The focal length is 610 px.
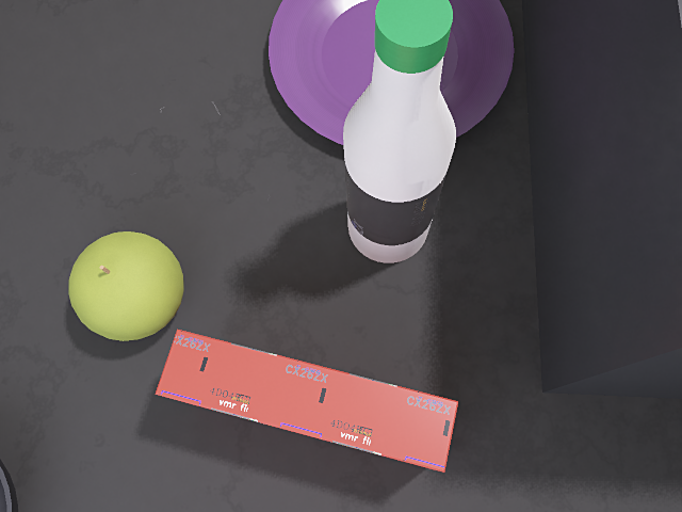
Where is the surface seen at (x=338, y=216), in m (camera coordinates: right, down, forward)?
(-0.002, -0.030, 0.460)

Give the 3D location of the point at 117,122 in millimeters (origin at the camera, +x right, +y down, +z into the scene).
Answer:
(-179, -107, 491)

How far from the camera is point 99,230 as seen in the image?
463 mm

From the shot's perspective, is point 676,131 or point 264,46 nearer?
point 676,131

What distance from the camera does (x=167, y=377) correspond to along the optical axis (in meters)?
0.341

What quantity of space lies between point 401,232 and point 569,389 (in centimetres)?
14.8

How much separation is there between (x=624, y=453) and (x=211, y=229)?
32.7 cm

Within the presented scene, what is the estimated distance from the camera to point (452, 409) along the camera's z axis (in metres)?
0.331

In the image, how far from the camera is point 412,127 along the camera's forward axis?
11.27 inches

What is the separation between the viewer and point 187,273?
0.450 meters

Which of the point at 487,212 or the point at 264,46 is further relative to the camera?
the point at 264,46

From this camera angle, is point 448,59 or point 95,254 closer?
point 95,254

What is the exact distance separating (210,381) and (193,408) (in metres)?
0.093

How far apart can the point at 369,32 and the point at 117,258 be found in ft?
0.903

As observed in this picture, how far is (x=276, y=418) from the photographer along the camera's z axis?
1.092 feet

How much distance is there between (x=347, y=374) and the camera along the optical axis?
339 millimetres

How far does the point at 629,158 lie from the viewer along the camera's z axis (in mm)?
290

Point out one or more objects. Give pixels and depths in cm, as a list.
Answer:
- bottle (400, 132): 28.9 cm
- box (309, 399): 33.5 cm
